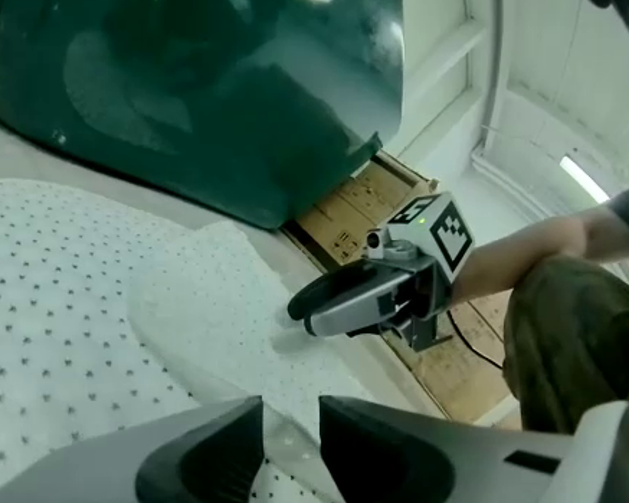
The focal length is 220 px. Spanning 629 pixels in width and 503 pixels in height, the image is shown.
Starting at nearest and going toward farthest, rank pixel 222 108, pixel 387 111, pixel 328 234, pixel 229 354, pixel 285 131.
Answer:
pixel 229 354, pixel 222 108, pixel 285 131, pixel 387 111, pixel 328 234

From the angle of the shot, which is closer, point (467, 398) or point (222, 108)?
point (222, 108)

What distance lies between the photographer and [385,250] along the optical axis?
0.742 feet

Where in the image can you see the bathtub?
(190, 48)

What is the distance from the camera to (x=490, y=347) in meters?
0.629

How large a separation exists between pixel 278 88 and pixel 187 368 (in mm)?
421

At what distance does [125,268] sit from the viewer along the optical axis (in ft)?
0.497

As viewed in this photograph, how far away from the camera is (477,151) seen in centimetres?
369.8

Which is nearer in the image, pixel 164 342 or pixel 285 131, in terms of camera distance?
pixel 164 342

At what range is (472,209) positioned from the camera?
3.791m

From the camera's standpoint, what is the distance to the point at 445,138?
2742 mm

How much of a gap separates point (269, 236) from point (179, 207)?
361mm

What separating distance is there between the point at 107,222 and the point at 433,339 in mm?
384

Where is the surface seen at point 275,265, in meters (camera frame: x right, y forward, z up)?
(-0.092, 0.510, -0.031)

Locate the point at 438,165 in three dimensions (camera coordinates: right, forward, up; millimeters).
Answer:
(1868, 3101, 1328)

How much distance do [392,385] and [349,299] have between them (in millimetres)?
430

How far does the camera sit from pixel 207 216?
429 mm

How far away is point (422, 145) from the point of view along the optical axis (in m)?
2.789
